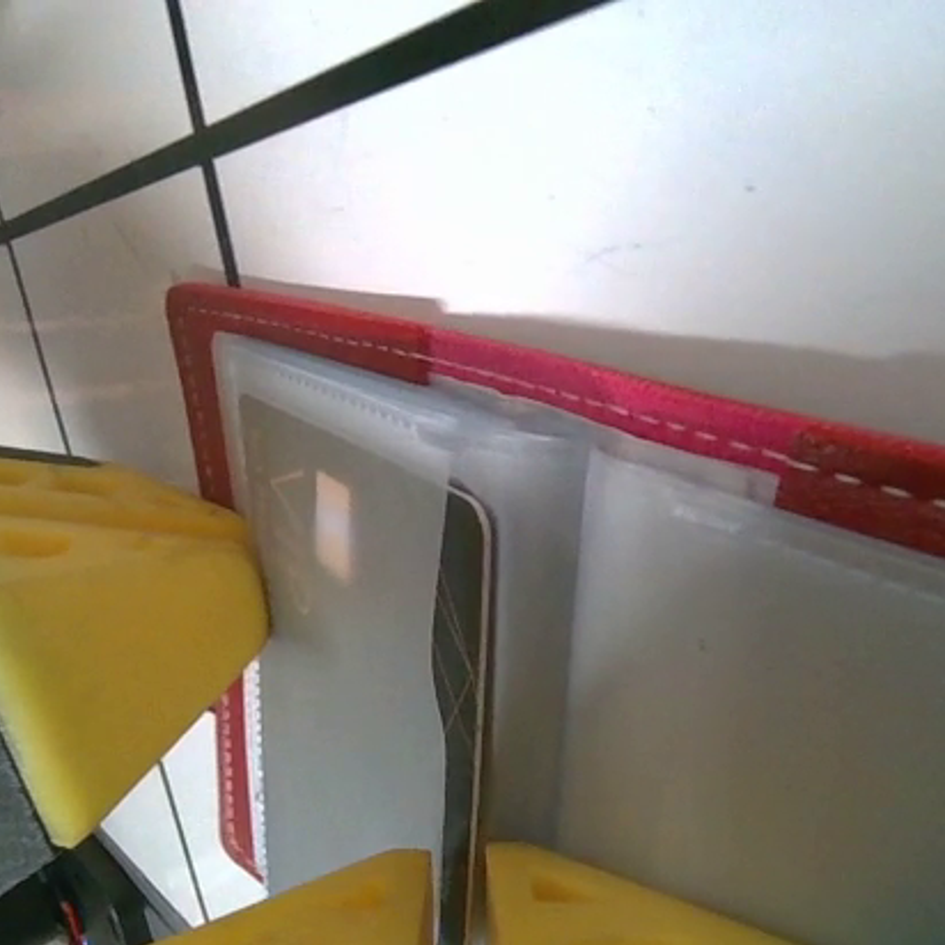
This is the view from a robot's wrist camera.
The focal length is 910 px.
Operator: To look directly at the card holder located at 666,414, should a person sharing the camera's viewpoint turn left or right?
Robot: right
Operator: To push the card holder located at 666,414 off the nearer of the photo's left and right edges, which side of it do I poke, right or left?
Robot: left
